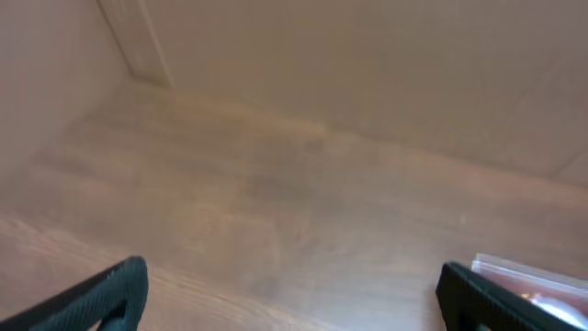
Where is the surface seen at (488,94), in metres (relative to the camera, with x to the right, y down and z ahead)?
(0.317, -0.119, 0.487)

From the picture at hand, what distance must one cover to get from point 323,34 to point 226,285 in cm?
41.9

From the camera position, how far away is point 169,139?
0.585 meters

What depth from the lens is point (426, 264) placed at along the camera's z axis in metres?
0.450

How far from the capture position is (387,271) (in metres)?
0.441

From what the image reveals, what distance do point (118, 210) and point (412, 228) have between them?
18.97 inches

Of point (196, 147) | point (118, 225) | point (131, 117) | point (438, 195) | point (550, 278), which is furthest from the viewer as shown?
point (131, 117)

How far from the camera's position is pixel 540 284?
1.220 feet

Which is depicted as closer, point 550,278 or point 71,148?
point 550,278

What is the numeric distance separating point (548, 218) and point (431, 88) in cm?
30.1

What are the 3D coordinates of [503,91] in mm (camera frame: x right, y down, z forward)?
(334, -121, 475)

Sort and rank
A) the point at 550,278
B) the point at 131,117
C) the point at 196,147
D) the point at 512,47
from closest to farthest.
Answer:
the point at 550,278 < the point at 512,47 < the point at 196,147 < the point at 131,117

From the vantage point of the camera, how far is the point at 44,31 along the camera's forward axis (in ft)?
1.646

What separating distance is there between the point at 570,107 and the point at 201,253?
0.613 metres

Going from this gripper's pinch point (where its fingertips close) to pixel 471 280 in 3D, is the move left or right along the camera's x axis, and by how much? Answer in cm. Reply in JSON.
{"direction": "right", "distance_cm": 4.8}

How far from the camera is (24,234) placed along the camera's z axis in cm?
45.2

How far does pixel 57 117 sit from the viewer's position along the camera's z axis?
1.863 feet

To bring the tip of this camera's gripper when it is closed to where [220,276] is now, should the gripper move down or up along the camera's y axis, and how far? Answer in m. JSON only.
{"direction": "down", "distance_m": 0.124}

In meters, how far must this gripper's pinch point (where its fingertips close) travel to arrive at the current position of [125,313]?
0.049

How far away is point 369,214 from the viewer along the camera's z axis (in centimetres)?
49.9

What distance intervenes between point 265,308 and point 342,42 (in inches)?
16.76

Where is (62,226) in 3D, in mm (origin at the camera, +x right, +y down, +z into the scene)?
(-365, 94, 462)

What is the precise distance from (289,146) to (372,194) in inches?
7.15

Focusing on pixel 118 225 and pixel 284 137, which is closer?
pixel 118 225

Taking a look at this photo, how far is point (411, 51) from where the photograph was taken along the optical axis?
1.543 feet

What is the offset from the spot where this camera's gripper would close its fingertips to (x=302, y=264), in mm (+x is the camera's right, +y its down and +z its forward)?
(11, 112, 348)

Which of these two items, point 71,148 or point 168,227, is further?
point 71,148
